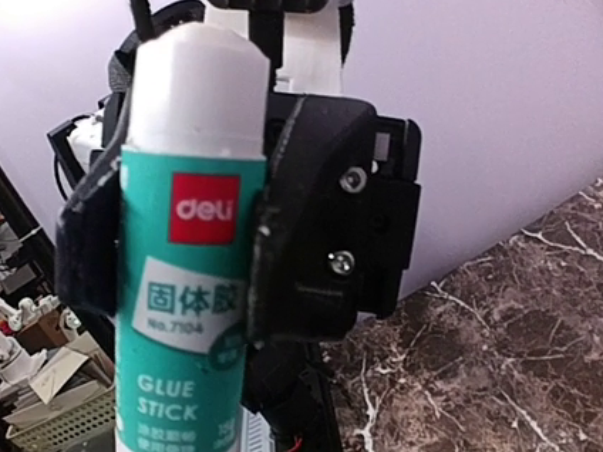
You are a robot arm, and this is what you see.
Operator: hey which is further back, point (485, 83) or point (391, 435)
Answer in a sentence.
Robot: Point (485, 83) is more distant.
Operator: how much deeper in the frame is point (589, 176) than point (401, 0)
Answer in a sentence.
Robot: Point (589, 176) is farther by 10.4 centimeters.
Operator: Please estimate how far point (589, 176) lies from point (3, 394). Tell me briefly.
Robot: ~141.3 centimeters
